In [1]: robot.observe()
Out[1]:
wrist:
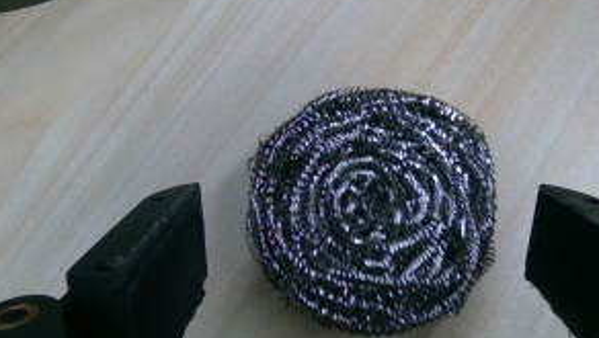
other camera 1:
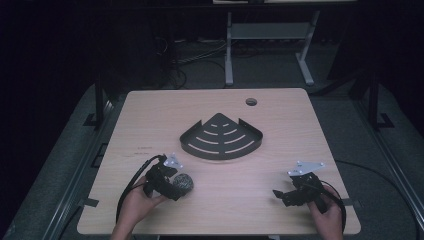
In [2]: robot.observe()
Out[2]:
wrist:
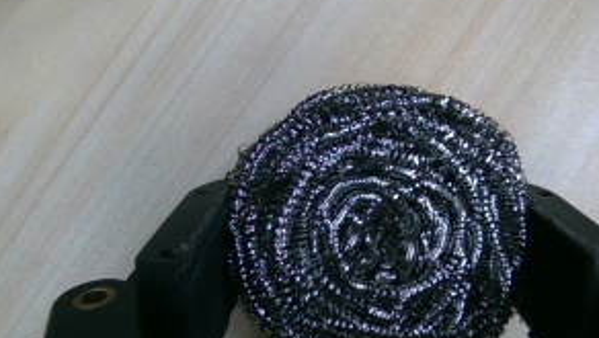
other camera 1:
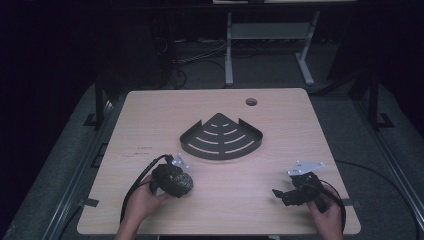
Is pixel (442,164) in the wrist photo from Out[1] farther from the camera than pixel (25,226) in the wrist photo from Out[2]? No
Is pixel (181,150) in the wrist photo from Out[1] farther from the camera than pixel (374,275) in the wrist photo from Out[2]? Yes
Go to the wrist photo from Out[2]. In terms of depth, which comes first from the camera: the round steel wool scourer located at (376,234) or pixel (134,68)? The round steel wool scourer located at (376,234)
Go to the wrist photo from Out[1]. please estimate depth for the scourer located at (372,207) About 0.09 m
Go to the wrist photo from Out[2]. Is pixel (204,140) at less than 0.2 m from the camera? Yes
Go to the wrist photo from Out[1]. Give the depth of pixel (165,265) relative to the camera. About 0.08 m
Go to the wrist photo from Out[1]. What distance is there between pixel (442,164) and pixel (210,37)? About 0.09 m
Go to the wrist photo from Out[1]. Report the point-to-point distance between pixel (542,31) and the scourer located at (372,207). About 0.10 m
